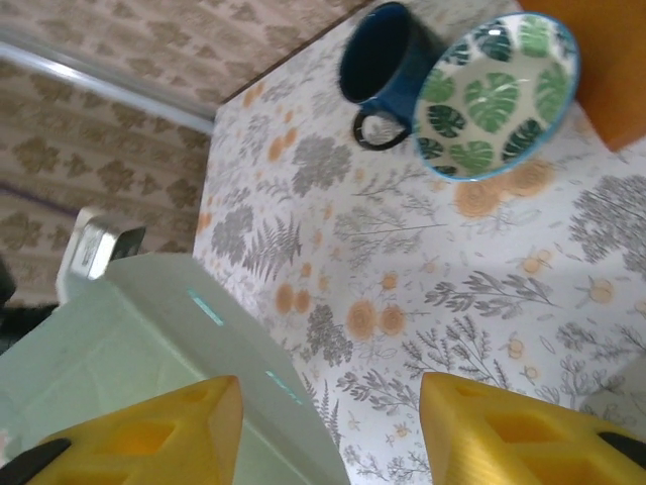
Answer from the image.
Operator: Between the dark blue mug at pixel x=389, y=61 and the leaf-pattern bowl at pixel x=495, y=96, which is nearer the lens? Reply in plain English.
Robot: Between the leaf-pattern bowl at pixel x=495, y=96 and the dark blue mug at pixel x=389, y=61, the one closer to the camera is the leaf-pattern bowl.
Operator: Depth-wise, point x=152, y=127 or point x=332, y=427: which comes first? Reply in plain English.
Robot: For point x=152, y=127 versus point x=332, y=427, closer to the camera is point x=332, y=427.
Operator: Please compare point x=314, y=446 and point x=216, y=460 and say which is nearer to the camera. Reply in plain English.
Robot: Between point x=314, y=446 and point x=216, y=460, the one more in the foreground is point x=216, y=460.
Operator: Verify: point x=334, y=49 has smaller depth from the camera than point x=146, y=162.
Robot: Yes.
